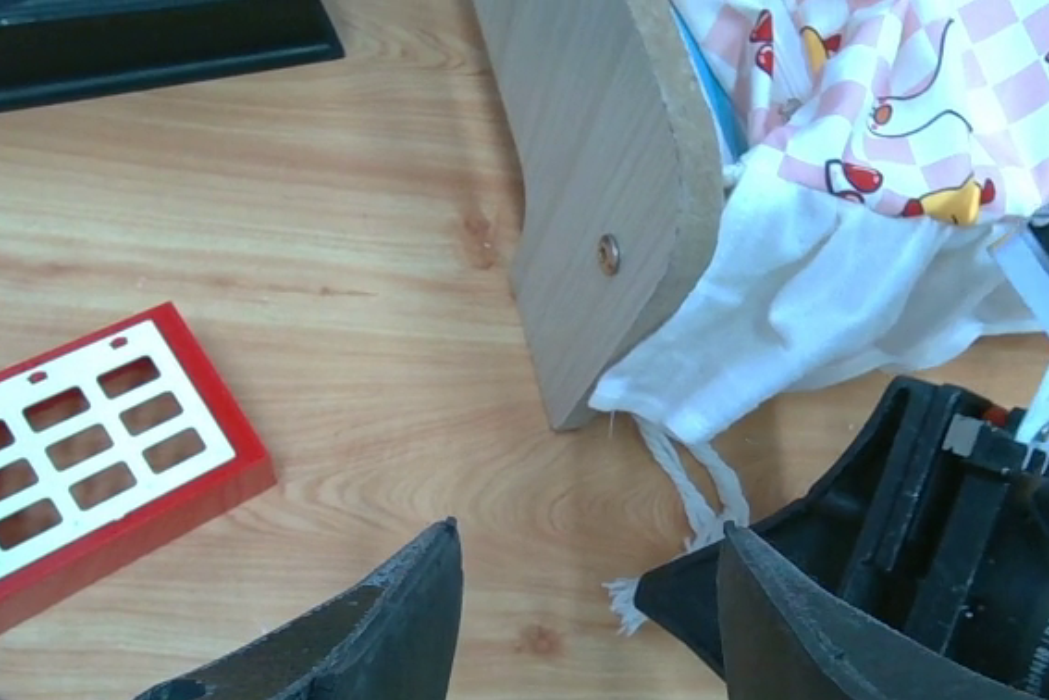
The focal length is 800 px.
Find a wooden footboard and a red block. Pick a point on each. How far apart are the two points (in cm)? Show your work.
Wooden footboard: at (602, 97), depth ≈ 22.8 cm
Red block: at (73, 460), depth ≈ 23.7 cm
Offset in the image plane ≈ 18.9 cm
Depth offset = 23.7 − 22.8 = 0.9 cm
Total distance = √(offset in the image plane² + depth offset²) = √(18.9² + 0.9²) = 18.9 cm
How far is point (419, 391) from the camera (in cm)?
31.0
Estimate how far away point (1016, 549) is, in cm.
19.5
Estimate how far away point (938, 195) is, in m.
0.23
